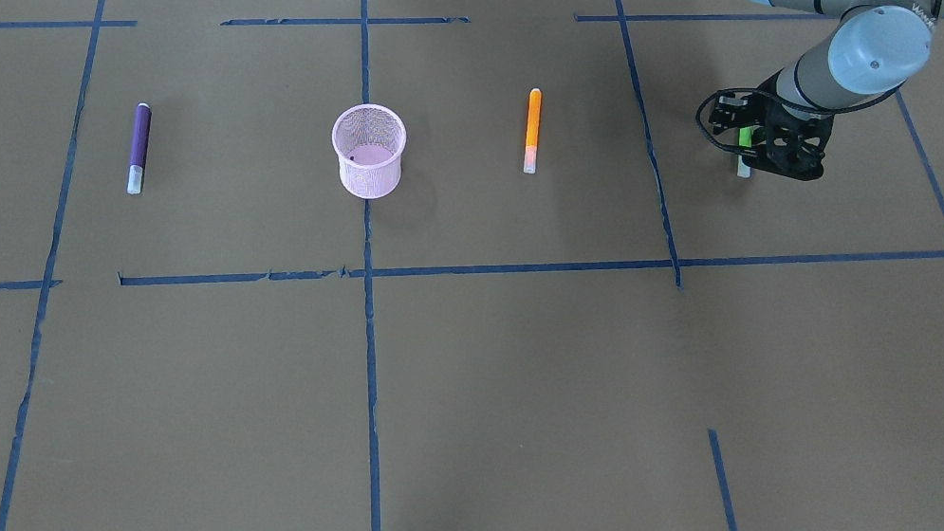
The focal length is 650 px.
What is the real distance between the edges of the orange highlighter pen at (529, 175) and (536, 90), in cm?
13.1
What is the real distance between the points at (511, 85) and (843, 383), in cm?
57.1
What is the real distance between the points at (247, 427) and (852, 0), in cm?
81.4
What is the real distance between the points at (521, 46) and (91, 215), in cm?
64.8
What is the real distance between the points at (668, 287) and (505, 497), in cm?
33.5
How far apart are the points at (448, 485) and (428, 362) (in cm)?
13.7
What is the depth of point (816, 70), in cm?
68.3
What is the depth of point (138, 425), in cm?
75.1
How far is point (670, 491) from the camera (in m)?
0.74
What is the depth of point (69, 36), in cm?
96.3
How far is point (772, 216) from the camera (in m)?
0.89
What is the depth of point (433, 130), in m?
0.92
